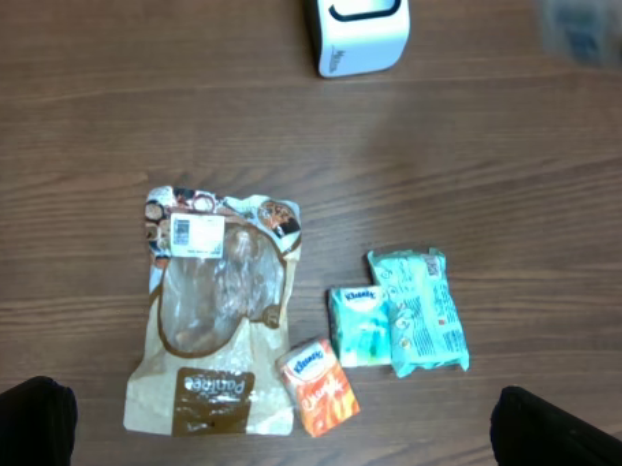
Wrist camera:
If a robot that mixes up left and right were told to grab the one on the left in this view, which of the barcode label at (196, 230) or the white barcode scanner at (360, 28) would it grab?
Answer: the white barcode scanner
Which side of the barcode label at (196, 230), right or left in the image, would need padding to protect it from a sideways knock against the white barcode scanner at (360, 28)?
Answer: right
